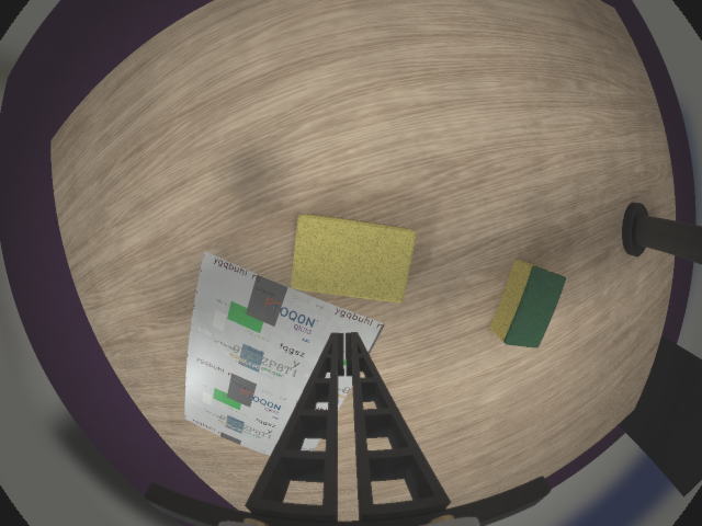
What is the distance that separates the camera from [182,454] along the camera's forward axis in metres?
0.335

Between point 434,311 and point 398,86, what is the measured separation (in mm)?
239

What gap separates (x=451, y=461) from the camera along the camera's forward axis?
0.333 m

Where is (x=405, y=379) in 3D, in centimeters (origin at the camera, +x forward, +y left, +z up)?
(28.5, -6.5, -14.1)

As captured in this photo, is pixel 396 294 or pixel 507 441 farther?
pixel 507 441

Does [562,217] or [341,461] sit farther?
[341,461]

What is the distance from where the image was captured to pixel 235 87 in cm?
21.0

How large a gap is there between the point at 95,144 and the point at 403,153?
420mm

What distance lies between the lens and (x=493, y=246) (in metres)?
0.250

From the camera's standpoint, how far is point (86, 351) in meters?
1.288

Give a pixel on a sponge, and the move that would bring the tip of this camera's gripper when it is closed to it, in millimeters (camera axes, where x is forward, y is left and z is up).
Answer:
(352,258), offset (107, -4, 38)

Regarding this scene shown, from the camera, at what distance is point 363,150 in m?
0.229

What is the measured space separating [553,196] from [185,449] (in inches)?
28.17

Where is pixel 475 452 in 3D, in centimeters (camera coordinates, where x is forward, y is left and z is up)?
(33.0, -21.8, -33.1)

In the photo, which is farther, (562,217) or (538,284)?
(562,217)

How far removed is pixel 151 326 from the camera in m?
0.269

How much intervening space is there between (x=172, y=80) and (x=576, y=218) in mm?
533

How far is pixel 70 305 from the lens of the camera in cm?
119.4
